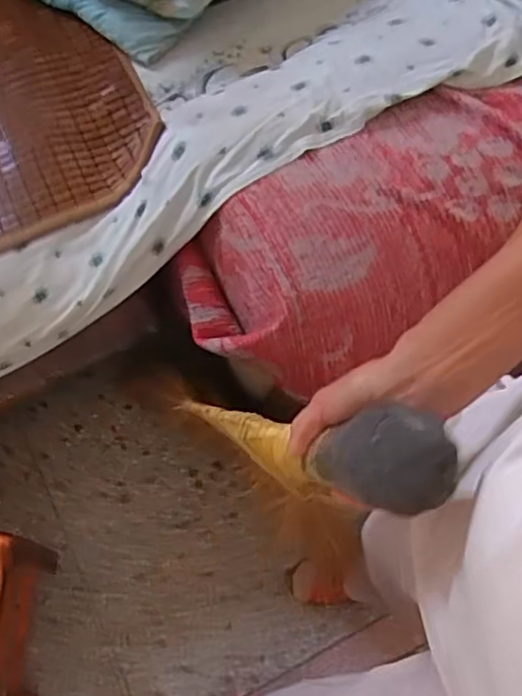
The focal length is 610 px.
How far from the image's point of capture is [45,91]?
3.144 ft

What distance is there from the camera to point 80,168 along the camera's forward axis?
0.914 metres

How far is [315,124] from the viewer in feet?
2.702

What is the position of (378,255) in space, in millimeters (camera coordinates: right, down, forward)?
(136, -110, 767)

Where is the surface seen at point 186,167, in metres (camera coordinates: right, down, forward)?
(-0.103, -0.234, 0.803)

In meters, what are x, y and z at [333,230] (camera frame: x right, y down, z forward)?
(0.081, -0.140, 0.761)

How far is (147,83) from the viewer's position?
97.3 centimetres

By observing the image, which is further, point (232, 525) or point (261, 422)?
point (232, 525)

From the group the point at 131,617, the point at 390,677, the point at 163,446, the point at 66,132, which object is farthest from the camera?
the point at 163,446

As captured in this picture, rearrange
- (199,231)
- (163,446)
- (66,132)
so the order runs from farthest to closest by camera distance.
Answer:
(163,446) > (66,132) > (199,231)

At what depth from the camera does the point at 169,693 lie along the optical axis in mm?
1034

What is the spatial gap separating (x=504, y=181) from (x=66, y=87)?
67.2 centimetres

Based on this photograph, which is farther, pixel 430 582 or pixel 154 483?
pixel 154 483

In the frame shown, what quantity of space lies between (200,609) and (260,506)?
0.710 feet

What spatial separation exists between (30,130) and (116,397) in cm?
54.3

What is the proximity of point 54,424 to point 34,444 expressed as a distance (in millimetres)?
56

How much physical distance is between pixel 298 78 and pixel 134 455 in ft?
2.402

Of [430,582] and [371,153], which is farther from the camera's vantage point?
[371,153]

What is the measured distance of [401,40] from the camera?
0.889m

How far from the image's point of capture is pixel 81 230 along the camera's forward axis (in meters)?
0.879

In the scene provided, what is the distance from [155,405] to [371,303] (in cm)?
61.8

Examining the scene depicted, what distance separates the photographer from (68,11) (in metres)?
1.042

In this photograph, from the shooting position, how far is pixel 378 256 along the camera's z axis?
2.511ft
